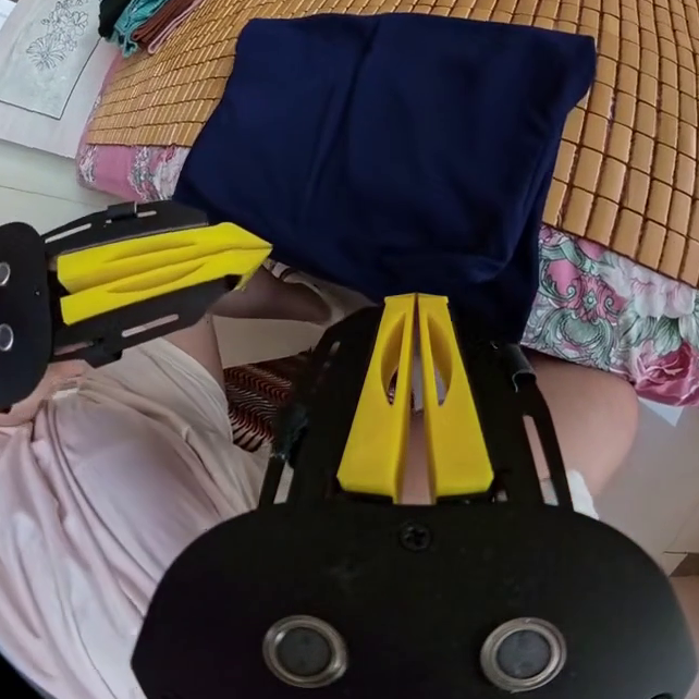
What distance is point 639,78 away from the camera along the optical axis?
129 mm

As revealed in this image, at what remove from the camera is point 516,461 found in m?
0.06

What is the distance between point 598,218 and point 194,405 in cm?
49.8

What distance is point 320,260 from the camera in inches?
12.59

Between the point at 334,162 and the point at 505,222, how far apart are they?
0.605ft

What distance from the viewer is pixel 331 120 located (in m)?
0.27

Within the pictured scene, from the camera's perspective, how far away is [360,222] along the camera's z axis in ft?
0.91

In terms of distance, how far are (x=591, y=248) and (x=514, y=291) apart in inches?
3.40

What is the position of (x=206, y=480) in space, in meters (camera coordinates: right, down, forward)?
(-0.142, 0.130, 0.278)

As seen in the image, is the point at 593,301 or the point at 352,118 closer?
the point at 593,301

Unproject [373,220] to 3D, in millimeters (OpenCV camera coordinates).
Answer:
(20, -119, 268)

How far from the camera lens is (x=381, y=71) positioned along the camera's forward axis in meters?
0.23

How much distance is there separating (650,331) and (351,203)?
31.6 cm

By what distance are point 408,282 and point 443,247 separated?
0.05 metres

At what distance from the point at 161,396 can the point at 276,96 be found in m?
0.40

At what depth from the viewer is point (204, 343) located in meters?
0.46

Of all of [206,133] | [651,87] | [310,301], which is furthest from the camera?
[310,301]

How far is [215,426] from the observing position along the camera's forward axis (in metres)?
0.40

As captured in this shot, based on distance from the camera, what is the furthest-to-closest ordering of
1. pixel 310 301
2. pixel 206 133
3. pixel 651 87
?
pixel 310 301 → pixel 206 133 → pixel 651 87

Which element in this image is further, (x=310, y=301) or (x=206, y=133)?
(x=310, y=301)

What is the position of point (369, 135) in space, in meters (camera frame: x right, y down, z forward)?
(0.012, -0.206, 0.252)

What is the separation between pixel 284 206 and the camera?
319 mm

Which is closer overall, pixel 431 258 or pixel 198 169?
pixel 431 258
